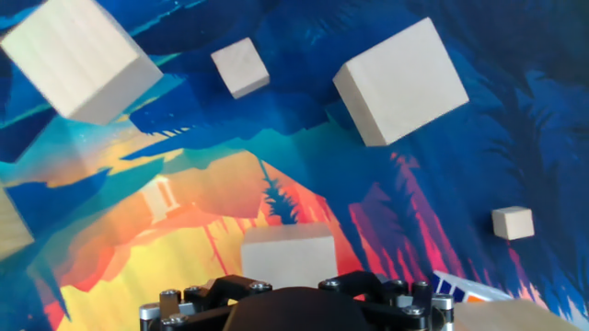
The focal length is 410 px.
**Question:** To get the block seen at (399,86) over to the tiny cube seen at (236,59), would it have to go right or left in the image?
**Answer:** Left

**Question:** Is the width of the block seen at (399,86) too great for fingers that open to 200 mm? Return a boolean.
**Answer:** False

